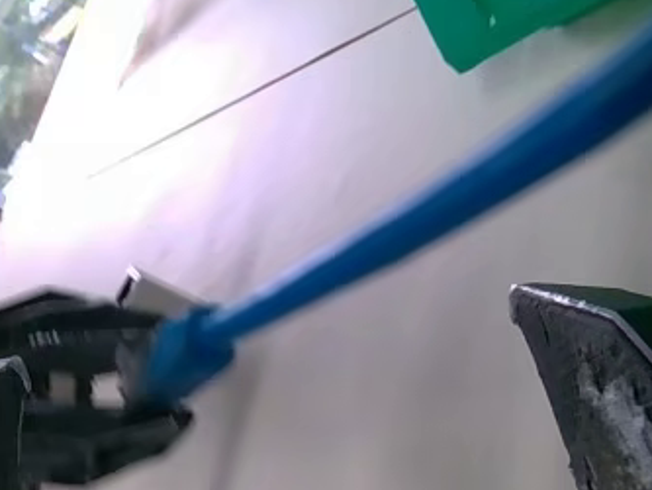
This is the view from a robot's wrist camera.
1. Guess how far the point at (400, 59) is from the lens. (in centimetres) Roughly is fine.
30
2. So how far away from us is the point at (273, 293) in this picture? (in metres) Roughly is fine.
0.15
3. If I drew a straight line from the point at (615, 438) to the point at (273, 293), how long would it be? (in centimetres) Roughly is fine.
8
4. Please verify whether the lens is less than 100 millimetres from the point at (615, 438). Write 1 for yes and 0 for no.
1
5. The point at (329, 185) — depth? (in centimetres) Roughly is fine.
29
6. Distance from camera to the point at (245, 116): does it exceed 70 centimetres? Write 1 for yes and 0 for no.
0
